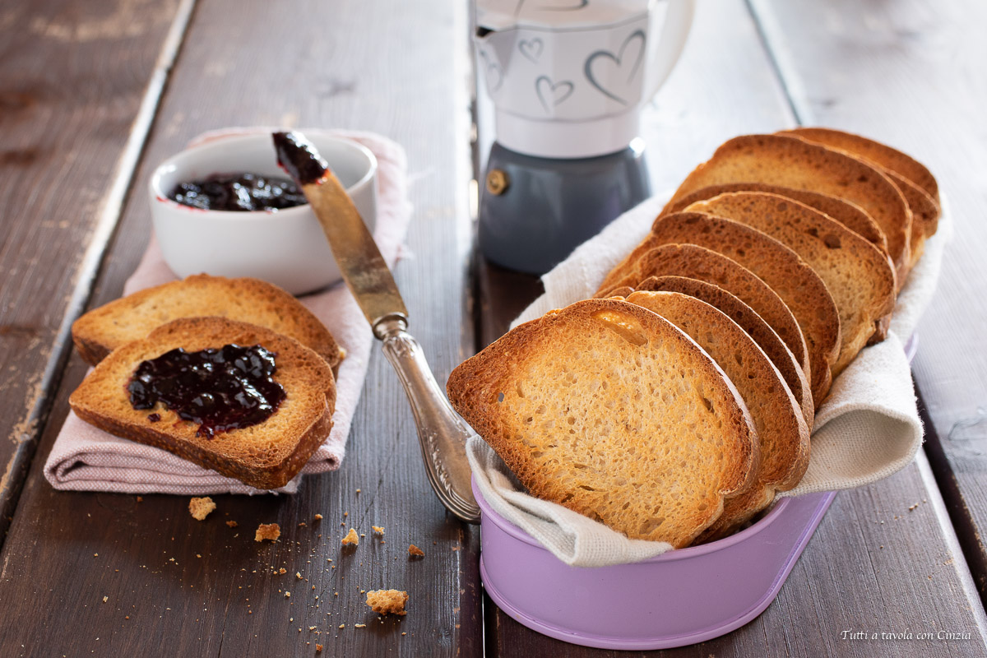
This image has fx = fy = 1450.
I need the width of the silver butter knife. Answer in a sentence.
The estimated width of the silver butter knife is 0.017 m.
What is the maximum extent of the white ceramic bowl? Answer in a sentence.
At full length, the white ceramic bowl measures close to 0.104 m.
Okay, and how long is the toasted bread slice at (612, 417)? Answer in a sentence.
The longest side of the toasted bread slice at (612, 417) is approximately 0.105 m.
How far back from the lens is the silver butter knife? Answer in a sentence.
The camera sees the silver butter knife at a depth of 0.624 m.
